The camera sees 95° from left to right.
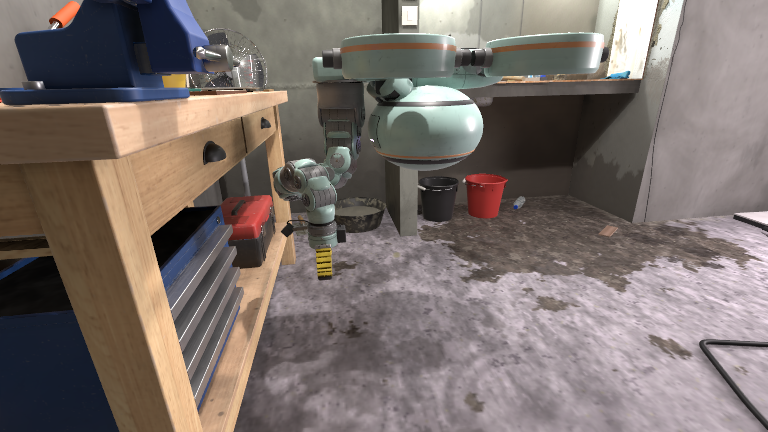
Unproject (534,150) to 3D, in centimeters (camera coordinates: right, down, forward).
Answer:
(118.9, -51.7, 281.2)

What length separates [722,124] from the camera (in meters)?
2.212

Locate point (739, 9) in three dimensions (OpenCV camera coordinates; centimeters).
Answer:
(198.0, -115.0, 198.2)

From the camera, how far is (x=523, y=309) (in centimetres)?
148.8

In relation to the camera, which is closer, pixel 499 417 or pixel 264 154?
pixel 499 417

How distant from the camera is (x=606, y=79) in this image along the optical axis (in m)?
2.169

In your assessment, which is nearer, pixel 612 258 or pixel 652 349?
pixel 652 349

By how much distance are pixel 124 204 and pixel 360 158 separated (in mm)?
2259

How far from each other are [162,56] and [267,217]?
3.778ft

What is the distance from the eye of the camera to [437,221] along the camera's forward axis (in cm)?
245.5

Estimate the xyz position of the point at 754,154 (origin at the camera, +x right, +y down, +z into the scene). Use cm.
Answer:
(241.6, -40.1, 232.1)

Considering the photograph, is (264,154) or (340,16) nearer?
(340,16)

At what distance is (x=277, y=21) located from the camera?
2262 millimetres

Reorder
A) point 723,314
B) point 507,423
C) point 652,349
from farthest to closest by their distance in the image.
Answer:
1. point 723,314
2. point 652,349
3. point 507,423

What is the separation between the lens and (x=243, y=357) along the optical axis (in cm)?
91.0

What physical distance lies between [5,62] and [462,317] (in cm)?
161.8

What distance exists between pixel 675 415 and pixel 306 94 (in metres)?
2.409

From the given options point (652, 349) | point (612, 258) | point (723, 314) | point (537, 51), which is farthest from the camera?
point (612, 258)

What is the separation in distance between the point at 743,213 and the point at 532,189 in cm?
131.4

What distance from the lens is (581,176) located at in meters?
2.813

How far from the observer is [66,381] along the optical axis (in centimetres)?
56.3

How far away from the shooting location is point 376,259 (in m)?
1.948

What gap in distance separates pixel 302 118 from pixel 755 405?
2511 millimetres
